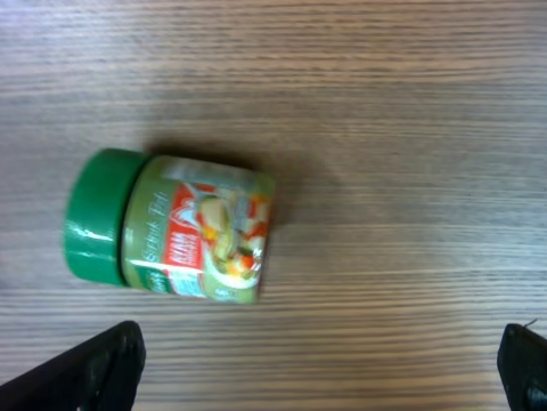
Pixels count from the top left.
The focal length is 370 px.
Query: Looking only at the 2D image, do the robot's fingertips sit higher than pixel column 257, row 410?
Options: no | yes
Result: yes
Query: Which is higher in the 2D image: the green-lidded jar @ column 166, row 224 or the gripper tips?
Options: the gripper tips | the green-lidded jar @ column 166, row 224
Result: the green-lidded jar @ column 166, row 224
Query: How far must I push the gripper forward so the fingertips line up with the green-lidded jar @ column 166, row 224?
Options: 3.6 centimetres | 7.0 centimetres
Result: 7.0 centimetres
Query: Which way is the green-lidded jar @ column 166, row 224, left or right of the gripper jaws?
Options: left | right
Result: left
